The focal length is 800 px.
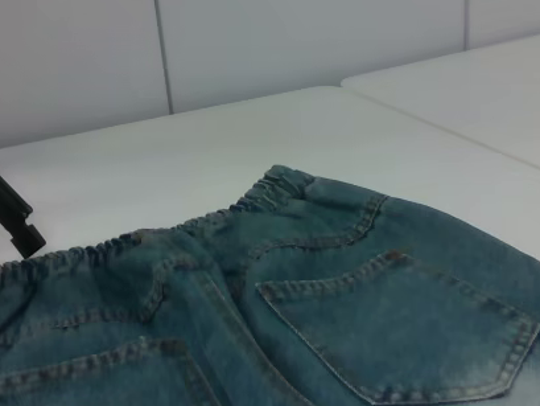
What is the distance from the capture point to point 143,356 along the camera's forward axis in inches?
17.03

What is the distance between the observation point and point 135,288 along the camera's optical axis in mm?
490

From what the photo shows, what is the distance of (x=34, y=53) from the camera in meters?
0.81

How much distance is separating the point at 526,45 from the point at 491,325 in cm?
68.0

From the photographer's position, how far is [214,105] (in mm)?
909

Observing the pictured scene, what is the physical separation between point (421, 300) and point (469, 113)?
0.38 metres

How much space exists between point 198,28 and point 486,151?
34.5 centimetres

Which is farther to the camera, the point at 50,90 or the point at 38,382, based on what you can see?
the point at 50,90

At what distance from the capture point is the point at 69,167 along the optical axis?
0.75 meters

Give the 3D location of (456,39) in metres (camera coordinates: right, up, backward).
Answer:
(0.228, 0.201, -0.990)

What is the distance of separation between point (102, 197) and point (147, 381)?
0.29 metres

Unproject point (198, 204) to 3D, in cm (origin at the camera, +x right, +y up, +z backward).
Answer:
(-5.7, -0.1, -63.9)

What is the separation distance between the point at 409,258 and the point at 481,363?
10.8 cm

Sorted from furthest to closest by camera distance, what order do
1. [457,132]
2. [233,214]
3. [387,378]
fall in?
[457,132], [233,214], [387,378]

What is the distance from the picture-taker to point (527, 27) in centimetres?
102.1

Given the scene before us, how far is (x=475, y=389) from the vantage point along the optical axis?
0.39m

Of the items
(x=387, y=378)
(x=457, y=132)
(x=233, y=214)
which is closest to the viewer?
(x=387, y=378)

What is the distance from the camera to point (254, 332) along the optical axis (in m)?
0.44

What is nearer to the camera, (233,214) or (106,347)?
(106,347)

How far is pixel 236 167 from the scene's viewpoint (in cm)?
71.3

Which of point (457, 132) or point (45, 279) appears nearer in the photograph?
point (45, 279)

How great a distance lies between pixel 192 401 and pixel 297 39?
59.6 cm

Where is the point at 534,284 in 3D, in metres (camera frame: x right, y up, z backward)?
(0.149, -0.046, -0.464)
